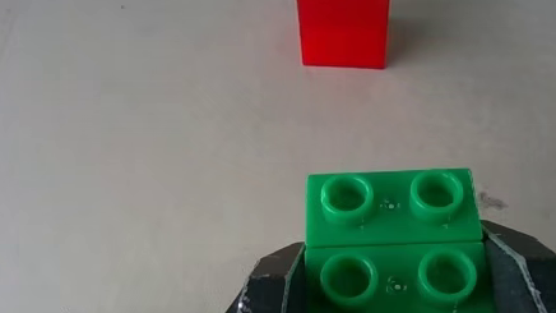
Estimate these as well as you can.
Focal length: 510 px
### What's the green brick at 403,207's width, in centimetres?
1.4 cm

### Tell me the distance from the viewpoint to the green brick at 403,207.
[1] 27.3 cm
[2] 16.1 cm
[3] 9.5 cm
[3]

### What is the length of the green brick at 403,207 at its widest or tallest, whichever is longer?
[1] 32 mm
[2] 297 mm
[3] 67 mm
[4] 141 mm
[1]

